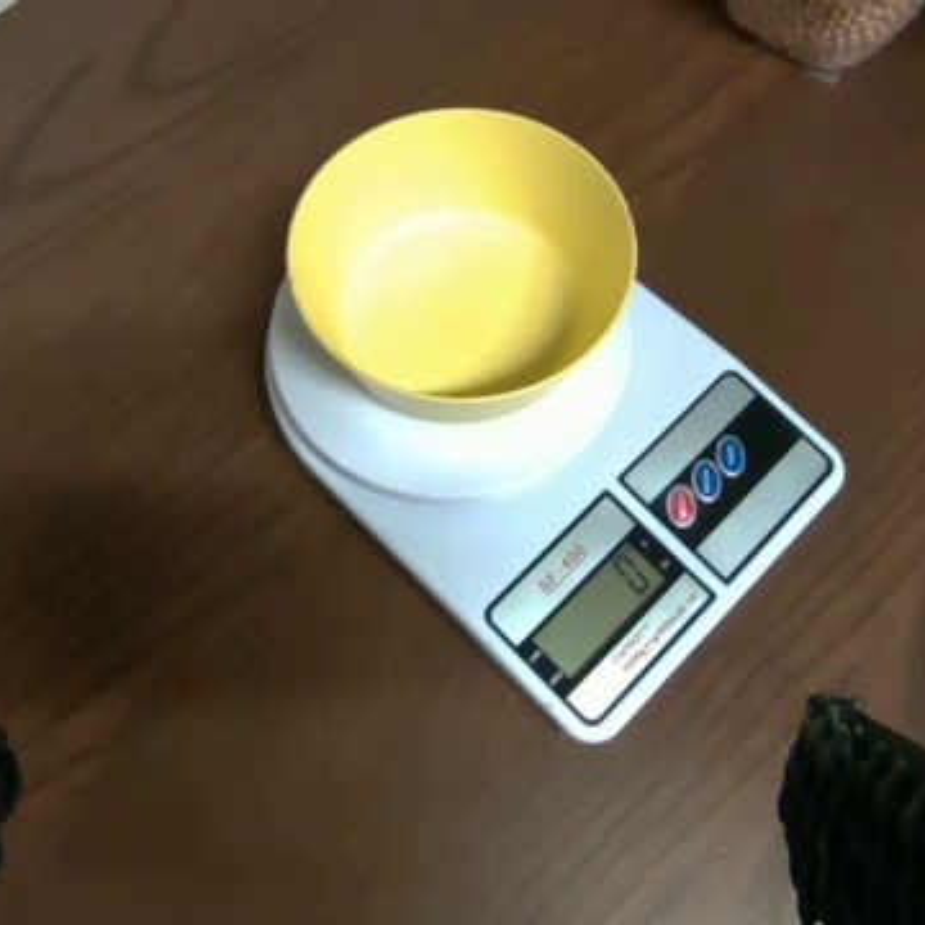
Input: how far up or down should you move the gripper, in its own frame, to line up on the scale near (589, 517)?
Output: 0.083 m down.
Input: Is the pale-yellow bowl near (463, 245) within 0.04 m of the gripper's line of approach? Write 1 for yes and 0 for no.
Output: 1
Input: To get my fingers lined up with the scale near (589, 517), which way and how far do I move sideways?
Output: 0.069 m to the right.
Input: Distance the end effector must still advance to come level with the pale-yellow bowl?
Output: 0.266 m.
